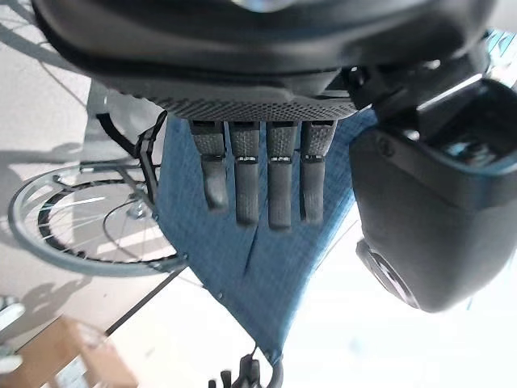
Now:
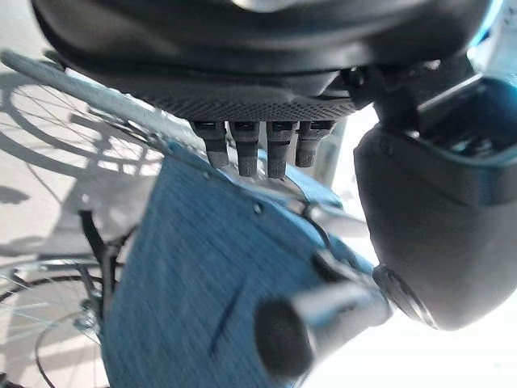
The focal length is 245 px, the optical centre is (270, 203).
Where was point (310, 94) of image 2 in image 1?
on the gripper
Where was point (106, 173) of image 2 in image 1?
hidden
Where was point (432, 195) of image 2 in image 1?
on the gripper
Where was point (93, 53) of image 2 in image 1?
on the gripper
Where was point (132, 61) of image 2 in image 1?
on the gripper
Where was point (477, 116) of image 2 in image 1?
on the gripper
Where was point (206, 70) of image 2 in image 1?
on the gripper
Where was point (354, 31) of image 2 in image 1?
on the gripper
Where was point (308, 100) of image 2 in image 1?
on the gripper
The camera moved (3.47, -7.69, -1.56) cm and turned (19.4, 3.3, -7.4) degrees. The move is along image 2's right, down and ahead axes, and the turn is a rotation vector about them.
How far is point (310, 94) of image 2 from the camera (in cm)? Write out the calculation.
Match in image 1: it moves with the camera, so can't triangulate
Depth by eye ≈ 6.6 cm
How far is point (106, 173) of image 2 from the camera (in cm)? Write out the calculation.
Match in image 1: hidden, so can't triangulate
Depth by eye ≈ 69.5 cm
